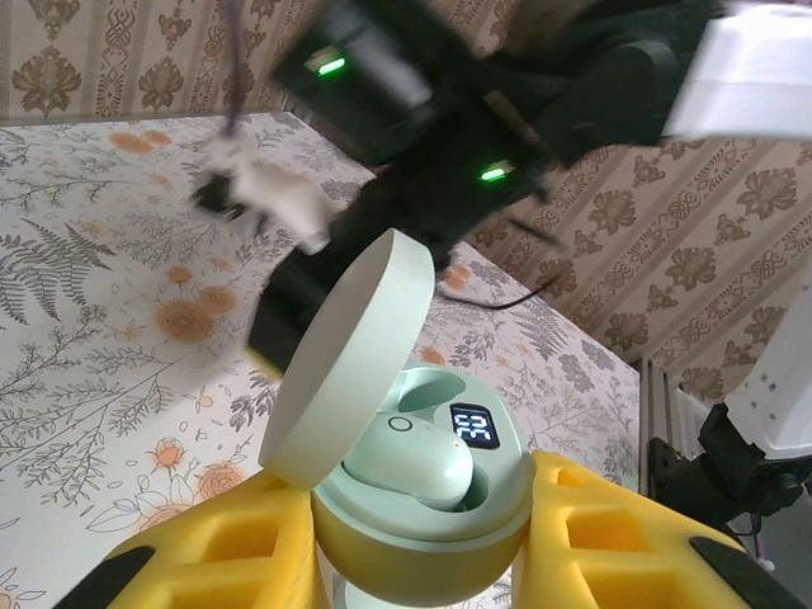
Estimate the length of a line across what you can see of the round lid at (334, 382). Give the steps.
Physical span ≈ 4.2 cm
Edges: (280, 475), (417, 242)
Span in pixels = √((417 - 280)² + (475 - 242)²) = 270 px
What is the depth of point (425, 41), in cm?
20.0
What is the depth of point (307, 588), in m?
0.061
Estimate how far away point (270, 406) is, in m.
0.373
